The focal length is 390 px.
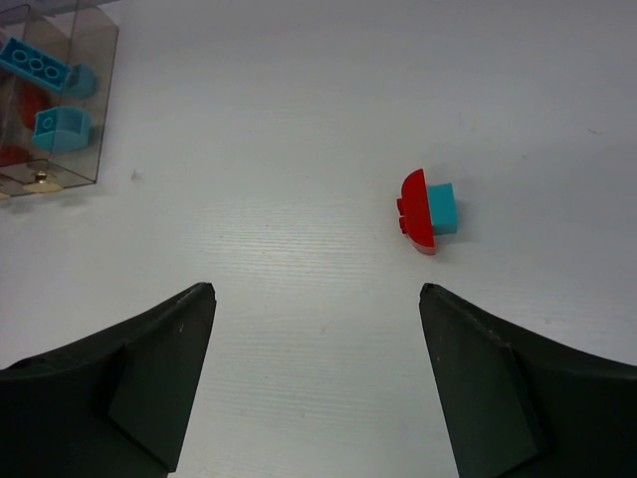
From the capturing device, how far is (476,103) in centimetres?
33.7

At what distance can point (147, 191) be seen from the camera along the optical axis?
0.421 meters

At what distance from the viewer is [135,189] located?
42.6cm

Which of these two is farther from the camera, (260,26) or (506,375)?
(260,26)

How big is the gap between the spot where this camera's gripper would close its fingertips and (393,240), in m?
0.192

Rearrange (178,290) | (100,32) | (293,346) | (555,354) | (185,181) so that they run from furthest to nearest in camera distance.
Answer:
1. (100,32)
2. (185,181)
3. (178,290)
4. (293,346)
5. (555,354)

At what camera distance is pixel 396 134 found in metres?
0.351

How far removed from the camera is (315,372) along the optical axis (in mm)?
321

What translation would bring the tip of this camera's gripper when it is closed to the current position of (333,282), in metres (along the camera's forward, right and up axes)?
(0.186, 0.016, -0.017)

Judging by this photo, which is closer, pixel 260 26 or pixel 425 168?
pixel 425 168

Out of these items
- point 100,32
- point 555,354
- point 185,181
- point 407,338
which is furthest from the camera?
point 100,32

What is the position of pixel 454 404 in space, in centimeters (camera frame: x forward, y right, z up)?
(11.3, 4.1, -4.9)

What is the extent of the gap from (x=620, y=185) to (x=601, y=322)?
0.103 m

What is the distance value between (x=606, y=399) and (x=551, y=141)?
31.3cm

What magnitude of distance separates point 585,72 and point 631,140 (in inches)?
2.69

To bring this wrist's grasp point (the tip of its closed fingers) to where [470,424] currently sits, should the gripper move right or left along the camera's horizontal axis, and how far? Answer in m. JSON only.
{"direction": "right", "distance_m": 0.040}

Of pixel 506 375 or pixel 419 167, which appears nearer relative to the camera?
pixel 506 375

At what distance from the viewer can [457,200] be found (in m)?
0.321

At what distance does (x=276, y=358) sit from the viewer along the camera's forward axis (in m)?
0.333

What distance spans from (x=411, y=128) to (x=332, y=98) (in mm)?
85

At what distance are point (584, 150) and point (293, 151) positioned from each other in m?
0.244

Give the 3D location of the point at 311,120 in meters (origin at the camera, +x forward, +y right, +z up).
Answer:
(0.382, -0.004, 0.113)

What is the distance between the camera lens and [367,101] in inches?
14.51

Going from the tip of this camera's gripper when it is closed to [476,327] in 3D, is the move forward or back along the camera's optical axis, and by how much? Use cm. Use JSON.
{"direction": "back", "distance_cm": 5.2}

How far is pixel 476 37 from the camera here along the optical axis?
0.352 metres

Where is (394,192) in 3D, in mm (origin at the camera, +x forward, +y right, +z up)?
(339, 69, 39)

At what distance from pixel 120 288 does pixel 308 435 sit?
23.8cm
